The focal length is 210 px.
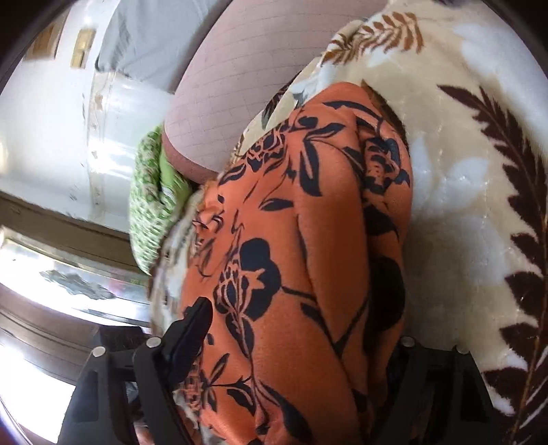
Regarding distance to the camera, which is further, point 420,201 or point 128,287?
point 128,287

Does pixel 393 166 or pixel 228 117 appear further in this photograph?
pixel 228 117

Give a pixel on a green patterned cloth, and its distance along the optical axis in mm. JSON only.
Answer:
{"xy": [151, 205], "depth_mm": 489}

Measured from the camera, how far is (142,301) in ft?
3.378

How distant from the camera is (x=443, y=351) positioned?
62 millimetres

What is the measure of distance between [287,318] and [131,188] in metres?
0.729

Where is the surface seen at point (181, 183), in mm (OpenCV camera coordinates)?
(-265, -158, 524)

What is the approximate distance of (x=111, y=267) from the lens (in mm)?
967

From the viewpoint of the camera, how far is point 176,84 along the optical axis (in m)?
0.393

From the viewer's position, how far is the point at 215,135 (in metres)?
0.398

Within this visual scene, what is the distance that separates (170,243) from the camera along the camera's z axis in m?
0.566

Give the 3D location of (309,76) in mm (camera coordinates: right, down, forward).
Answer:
(41, -216, 212)

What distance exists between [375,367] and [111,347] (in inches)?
10.30

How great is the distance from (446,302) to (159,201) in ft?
1.974

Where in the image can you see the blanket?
[462,171]

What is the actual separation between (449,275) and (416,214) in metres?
0.036

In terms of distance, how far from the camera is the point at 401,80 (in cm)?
10.2

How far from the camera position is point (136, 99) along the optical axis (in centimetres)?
50.0

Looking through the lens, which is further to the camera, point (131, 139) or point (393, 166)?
point (131, 139)
